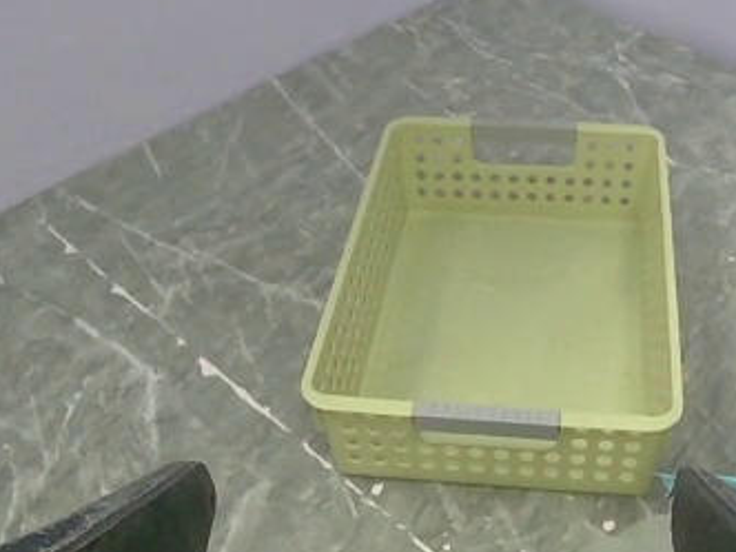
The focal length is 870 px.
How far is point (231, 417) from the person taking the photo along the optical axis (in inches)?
23.00

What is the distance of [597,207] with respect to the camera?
2.238 ft

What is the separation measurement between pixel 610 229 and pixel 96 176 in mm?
454

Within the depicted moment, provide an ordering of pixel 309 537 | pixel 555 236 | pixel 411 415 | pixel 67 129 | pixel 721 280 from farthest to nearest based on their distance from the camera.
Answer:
pixel 67 129 > pixel 555 236 > pixel 721 280 > pixel 309 537 > pixel 411 415

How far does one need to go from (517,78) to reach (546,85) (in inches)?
1.20

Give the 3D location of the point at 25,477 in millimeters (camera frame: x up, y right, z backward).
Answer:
(-129, -216, -566)

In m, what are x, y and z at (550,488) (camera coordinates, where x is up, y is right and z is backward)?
(-0.128, 0.110, -0.506)

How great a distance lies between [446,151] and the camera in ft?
2.247

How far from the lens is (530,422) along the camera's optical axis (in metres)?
0.450

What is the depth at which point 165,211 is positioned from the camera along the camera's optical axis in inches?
30.21

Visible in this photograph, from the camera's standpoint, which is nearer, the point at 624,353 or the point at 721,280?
the point at 624,353

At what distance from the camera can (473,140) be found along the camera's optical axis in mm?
675

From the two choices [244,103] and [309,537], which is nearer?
[309,537]

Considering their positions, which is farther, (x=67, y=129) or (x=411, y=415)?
(x=67, y=129)

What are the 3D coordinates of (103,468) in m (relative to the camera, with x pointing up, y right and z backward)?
(-0.124, -0.167, -0.564)

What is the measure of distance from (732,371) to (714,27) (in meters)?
0.498

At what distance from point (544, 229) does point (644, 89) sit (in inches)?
9.79

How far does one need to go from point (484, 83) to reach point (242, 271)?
33.9 cm

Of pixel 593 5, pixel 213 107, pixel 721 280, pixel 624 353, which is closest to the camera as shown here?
pixel 624 353

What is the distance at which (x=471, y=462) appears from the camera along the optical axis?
0.499m

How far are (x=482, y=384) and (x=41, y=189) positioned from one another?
453 mm

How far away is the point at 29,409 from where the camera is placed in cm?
61.2

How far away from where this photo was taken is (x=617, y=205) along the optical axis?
2.221 feet
